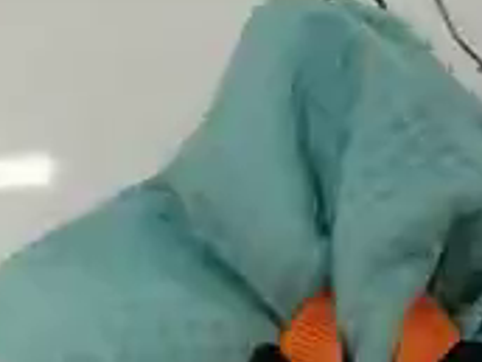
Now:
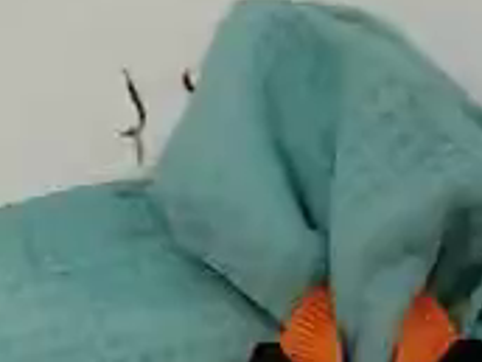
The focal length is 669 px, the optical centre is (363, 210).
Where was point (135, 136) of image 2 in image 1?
hidden
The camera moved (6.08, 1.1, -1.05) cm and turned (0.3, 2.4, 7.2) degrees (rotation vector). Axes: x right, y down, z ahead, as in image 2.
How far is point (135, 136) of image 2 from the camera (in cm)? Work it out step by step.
In image 1: hidden, so can't triangulate
Depth ≈ 24.0 cm
